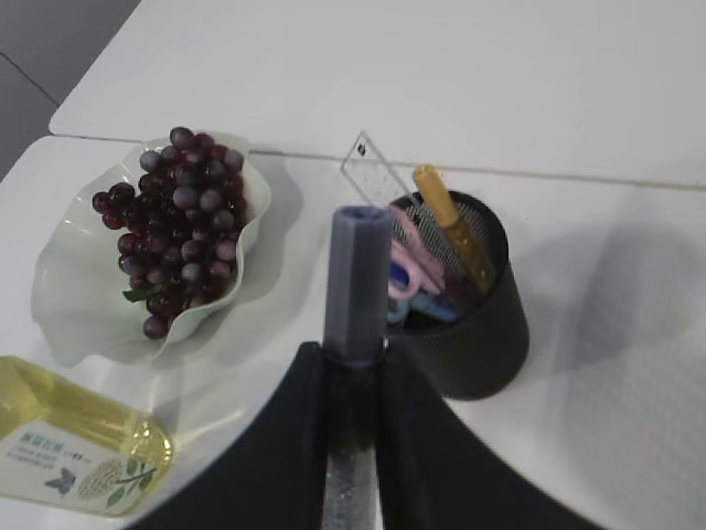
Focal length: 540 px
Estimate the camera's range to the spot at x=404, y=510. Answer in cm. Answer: about 7.7 cm
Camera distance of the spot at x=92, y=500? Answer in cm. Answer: about 33.7 cm
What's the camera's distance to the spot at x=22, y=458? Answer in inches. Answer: about 11.4 in
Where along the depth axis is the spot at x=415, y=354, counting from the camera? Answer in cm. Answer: about 27.3 cm
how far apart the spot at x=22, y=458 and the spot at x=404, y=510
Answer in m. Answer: about 0.291 m
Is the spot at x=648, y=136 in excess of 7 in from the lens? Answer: yep
